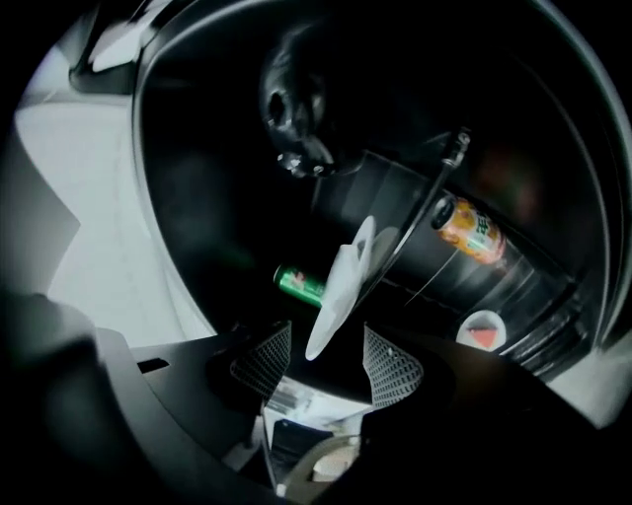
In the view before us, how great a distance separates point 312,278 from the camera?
0.257 meters

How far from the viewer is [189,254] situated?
0.101 meters

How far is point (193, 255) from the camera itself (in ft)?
0.346

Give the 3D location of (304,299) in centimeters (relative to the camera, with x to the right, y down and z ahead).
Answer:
(-3.1, 8.6, 25.7)

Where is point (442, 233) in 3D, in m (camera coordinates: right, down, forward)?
(0.156, -0.023, 0.161)

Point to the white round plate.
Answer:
(340,281)

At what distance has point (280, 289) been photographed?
266 mm

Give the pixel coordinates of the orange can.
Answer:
(470, 230)

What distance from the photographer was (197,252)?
110 mm

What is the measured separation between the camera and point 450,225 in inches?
5.85

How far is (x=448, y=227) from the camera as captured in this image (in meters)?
0.151

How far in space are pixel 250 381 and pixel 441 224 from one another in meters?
0.238

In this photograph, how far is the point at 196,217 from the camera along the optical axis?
0.095m
